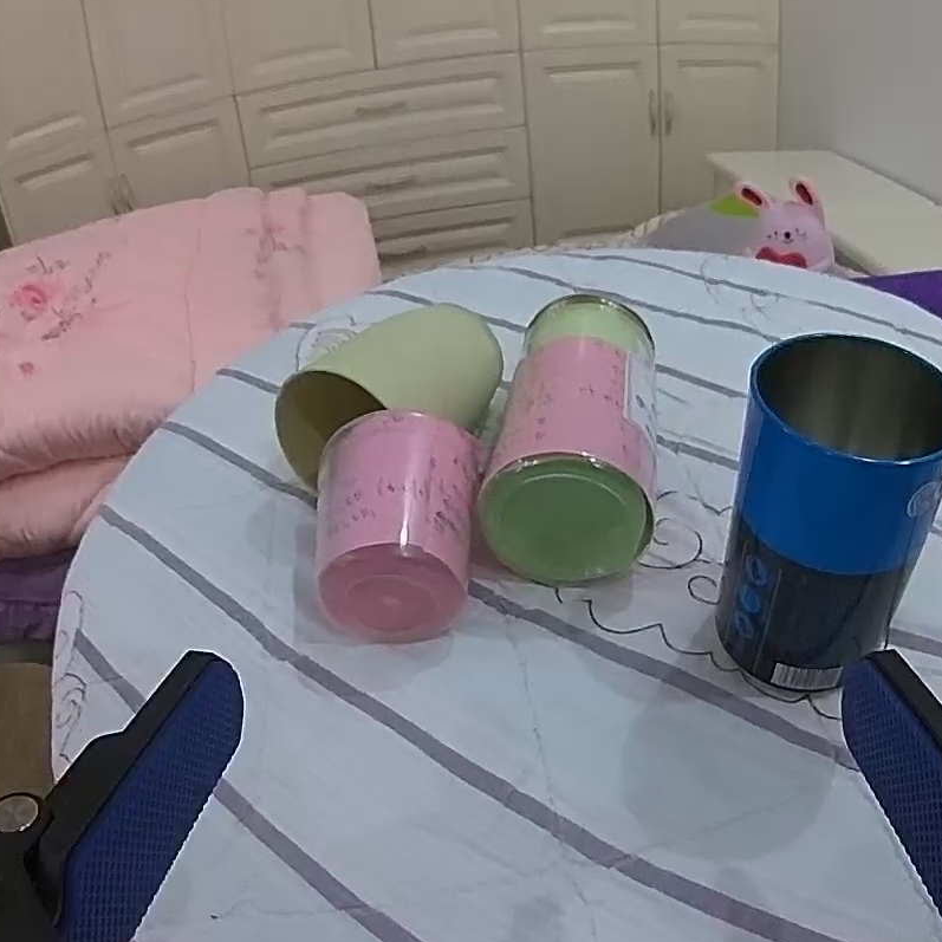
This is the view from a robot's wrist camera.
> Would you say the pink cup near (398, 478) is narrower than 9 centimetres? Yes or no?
Yes.
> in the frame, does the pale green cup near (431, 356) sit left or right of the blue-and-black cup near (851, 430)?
Left.
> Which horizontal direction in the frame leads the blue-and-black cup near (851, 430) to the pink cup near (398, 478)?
Left.
